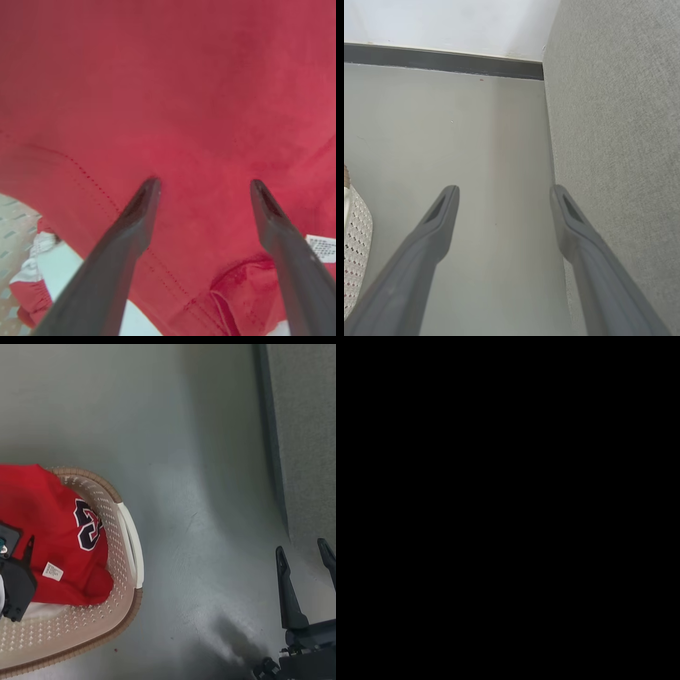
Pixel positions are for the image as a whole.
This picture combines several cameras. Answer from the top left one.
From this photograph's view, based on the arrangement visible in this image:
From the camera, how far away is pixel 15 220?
14.3 centimetres

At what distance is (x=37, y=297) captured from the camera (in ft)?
0.480

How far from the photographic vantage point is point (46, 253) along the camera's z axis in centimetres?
14.2

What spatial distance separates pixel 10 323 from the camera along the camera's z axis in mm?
144

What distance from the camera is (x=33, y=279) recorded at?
0.482 feet

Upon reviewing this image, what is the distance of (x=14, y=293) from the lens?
15.2 cm

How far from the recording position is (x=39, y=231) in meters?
0.159

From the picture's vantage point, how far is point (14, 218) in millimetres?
142
